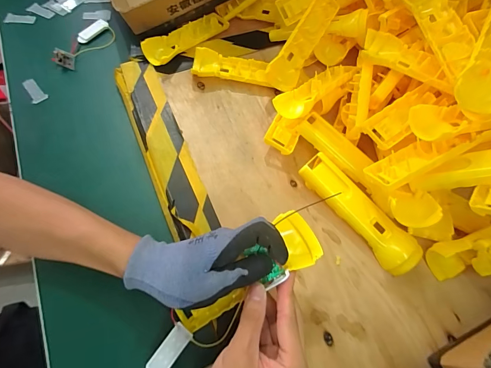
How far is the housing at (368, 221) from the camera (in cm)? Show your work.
Edge pixels: (308, 162), (413, 268)
True size ≈ 18.4 cm
Apparent size = √((413 − 308)² + (268 − 162)²) = 149 px
Focal length ≈ 320 px
Distance = focal length × true size / apparent size = 320 × 18.4 / 149 = 39.5 cm
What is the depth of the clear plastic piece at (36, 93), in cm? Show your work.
Edge pixels: (29, 79), (41, 102)
True size ≈ 4.1 cm
Apparent size = √((41 − 29)² + (102 − 79)²) = 26 px
Distance = focal length × true size / apparent size = 320 × 4.1 / 26 = 50.5 cm
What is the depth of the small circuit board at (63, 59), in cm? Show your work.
Edge pixels: (52, 55), (75, 62)
True size ≈ 3.8 cm
Apparent size = √((75 − 52)² + (62 − 55)²) = 24 px
Distance = focal length × true size / apparent size = 320 × 3.8 / 24 = 50.7 cm
